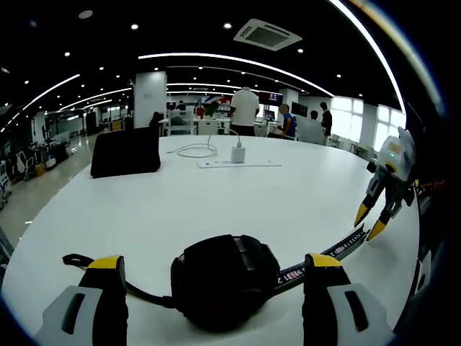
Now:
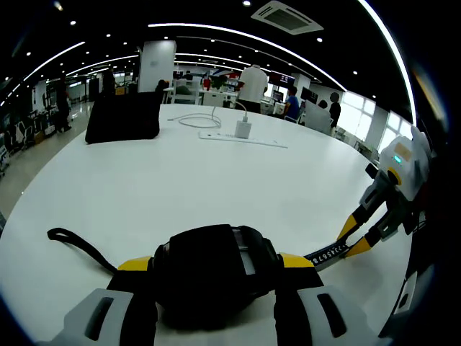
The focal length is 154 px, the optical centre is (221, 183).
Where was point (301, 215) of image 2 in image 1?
[302, 226]
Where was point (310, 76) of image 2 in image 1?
[298, 89]
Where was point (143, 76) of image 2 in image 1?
[138, 108]
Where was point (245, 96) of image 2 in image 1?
[238, 121]
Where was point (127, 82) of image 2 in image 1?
[122, 116]
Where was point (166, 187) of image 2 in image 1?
[172, 216]
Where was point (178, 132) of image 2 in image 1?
[178, 164]
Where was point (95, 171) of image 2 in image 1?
[103, 204]
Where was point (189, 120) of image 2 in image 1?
[187, 151]
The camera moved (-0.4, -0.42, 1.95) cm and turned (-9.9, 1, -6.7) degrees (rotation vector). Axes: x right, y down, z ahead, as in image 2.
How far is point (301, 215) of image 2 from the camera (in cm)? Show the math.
Same point in image 1: (302, 226)
Lens distortion: too large to triangulate
Depth ≈ 22.2 cm
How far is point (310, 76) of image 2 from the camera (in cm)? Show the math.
Same point in image 1: (298, 89)
Lens distortion: too large to triangulate
Depth ≈ 443.3 cm
